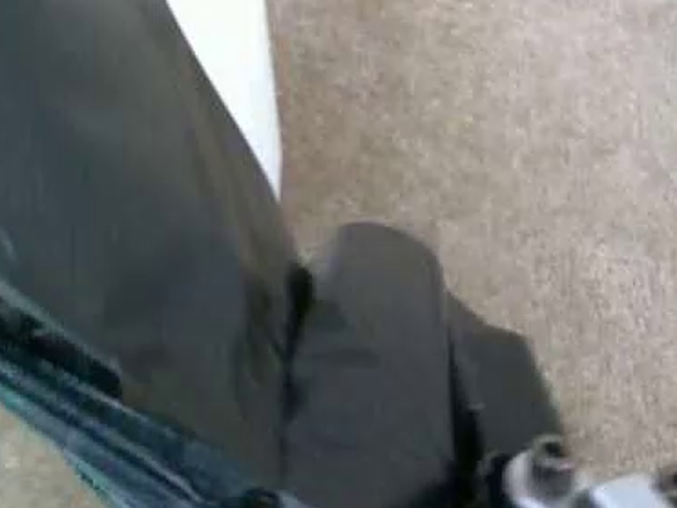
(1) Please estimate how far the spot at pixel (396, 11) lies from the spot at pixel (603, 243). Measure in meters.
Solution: 0.174
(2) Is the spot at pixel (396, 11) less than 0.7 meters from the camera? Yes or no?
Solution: yes
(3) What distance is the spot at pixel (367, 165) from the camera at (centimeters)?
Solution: 35.7
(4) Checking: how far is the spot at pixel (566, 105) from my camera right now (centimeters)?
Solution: 36.2
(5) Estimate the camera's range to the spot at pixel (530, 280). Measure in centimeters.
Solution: 32.0
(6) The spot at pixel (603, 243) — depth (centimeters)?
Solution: 32.6
